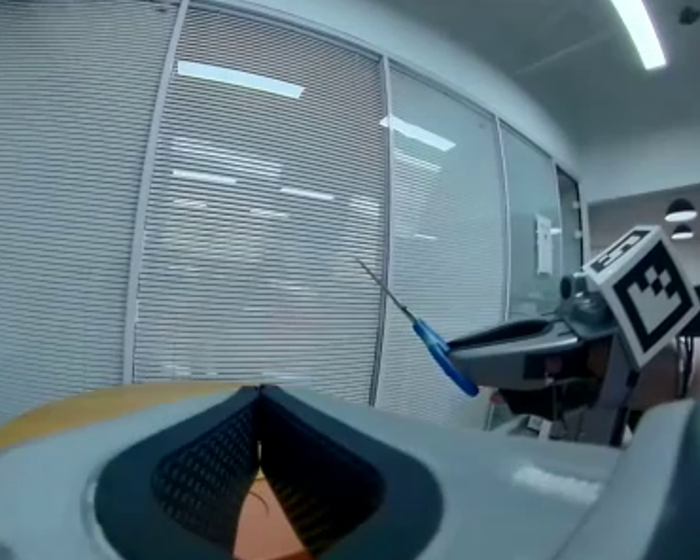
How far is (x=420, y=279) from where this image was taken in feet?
5.254

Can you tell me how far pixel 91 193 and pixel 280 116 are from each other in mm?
867

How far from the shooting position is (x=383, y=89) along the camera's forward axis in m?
1.440

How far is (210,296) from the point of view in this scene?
0.997 metres

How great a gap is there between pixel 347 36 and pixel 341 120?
0.555m

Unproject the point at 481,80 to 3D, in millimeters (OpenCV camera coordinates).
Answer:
(1158, -1549, 2011)

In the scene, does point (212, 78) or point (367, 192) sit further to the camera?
point (367, 192)

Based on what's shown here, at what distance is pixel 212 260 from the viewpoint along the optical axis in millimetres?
993

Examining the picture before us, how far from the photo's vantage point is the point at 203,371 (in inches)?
39.09

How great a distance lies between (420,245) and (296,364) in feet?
2.992

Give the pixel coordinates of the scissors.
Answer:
(420, 333)

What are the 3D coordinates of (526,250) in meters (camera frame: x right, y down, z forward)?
(1.453, -0.207, 2.285)

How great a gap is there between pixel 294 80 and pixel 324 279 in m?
0.959

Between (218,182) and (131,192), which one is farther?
(218,182)

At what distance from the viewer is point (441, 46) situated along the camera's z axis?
5.794 ft

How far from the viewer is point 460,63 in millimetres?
1875

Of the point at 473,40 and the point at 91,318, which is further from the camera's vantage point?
the point at 473,40

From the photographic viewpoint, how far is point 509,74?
2.324m
